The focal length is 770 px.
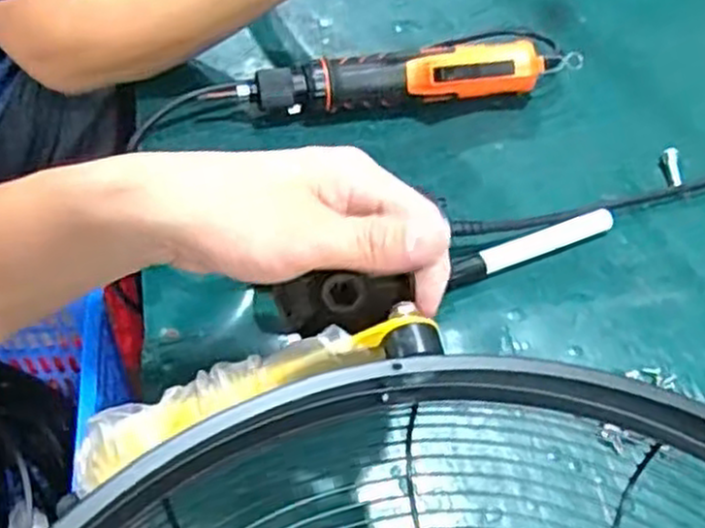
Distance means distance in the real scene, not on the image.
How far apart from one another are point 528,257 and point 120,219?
0.937 feet

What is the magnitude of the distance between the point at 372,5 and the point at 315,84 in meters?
0.157

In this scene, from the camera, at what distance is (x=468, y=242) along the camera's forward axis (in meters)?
0.507

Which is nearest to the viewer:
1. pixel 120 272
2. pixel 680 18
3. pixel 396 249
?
pixel 396 249

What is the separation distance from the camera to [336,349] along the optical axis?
1.116 feet

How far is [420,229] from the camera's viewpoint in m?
0.333

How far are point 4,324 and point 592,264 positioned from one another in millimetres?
360

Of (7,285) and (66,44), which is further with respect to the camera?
(66,44)

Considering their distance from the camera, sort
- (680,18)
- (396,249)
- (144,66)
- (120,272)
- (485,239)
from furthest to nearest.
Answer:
(680,18) > (144,66) > (485,239) > (120,272) > (396,249)

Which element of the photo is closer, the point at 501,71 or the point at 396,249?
the point at 396,249

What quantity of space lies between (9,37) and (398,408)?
1.340 ft

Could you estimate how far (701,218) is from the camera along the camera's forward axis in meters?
0.547

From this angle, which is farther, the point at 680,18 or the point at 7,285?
the point at 680,18

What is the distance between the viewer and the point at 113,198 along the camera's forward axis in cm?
33.5

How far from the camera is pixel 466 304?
19.61 inches

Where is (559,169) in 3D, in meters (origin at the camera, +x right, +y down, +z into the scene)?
(0.155, -0.071, 0.579)

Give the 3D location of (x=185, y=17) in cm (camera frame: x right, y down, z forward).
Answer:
(-12.1, -17.9, 55.6)

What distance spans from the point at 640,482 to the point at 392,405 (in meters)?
0.123

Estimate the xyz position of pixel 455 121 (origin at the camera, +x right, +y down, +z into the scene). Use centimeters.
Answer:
(8.1, -11.2, 60.7)

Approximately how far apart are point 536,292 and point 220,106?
0.888ft

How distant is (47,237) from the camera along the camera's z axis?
339 millimetres

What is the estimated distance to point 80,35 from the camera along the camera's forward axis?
55.3cm

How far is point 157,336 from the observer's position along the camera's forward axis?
46.8cm
